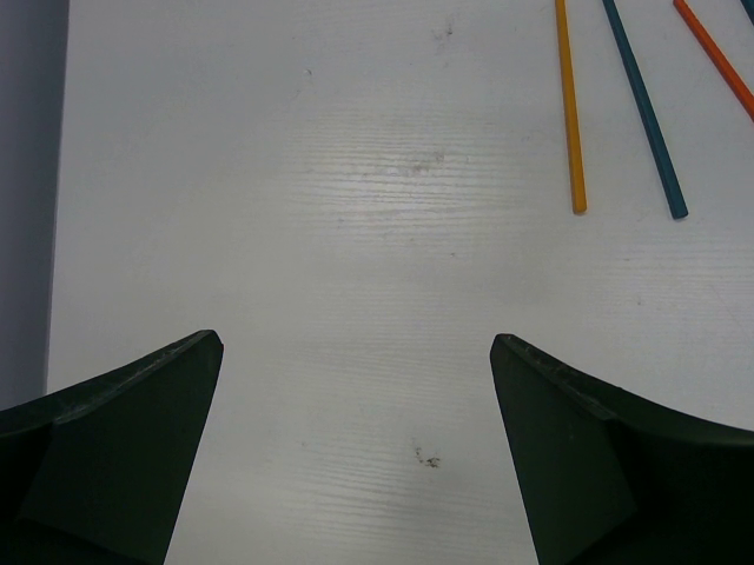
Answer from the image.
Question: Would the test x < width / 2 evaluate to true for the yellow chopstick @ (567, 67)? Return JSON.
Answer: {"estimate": "no"}

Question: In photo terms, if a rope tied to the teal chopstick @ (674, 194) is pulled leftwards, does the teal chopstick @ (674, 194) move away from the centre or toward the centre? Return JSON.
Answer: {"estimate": "toward the centre"}

